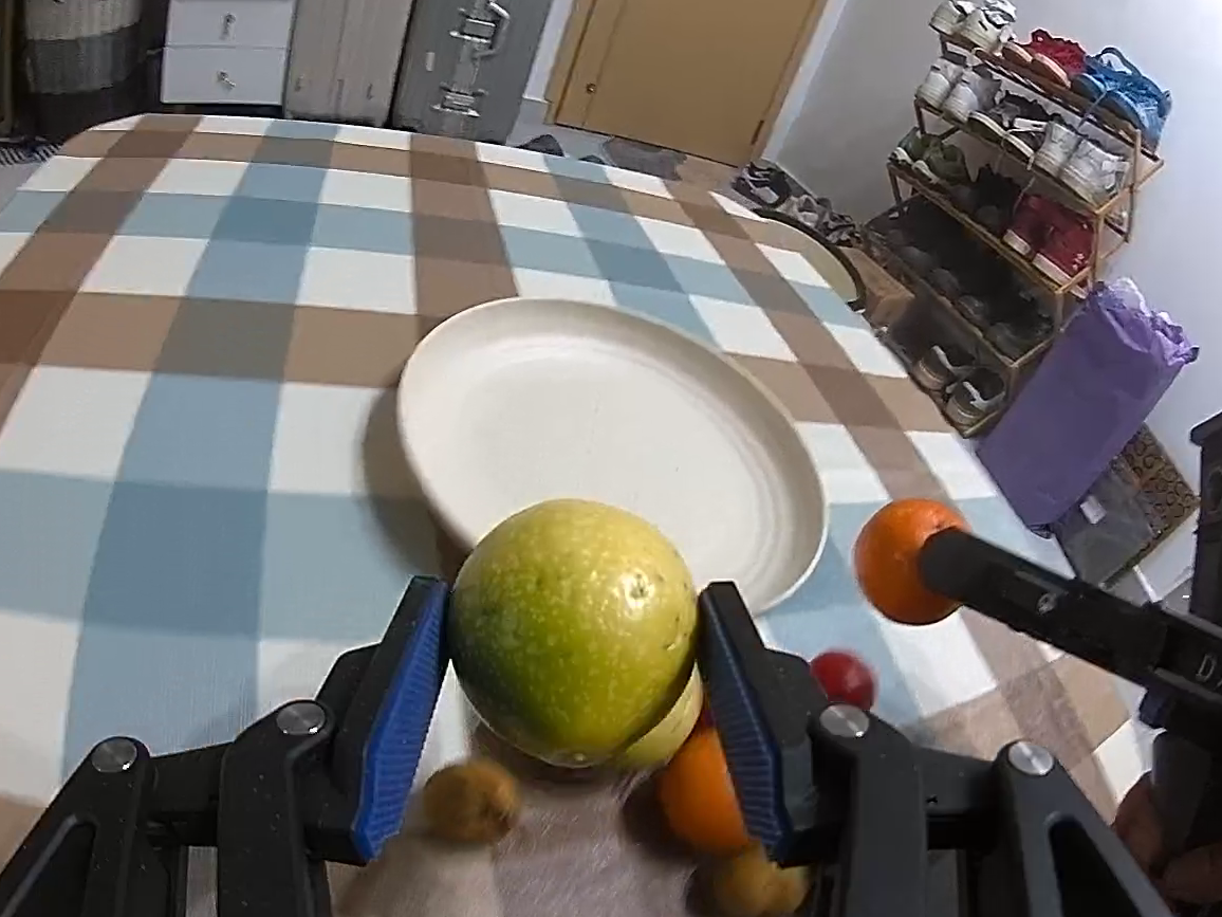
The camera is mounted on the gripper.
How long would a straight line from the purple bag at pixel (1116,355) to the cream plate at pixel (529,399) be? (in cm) Roughly 151.0 centimetres
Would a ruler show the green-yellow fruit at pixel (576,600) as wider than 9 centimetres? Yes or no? No
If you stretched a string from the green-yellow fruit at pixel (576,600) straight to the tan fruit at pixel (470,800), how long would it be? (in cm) Roughly 11.5 centimetres
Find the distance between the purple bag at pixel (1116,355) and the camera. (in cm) Roughly 111.9 centimetres
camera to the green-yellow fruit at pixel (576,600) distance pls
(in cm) Roughly 10.2 centimetres
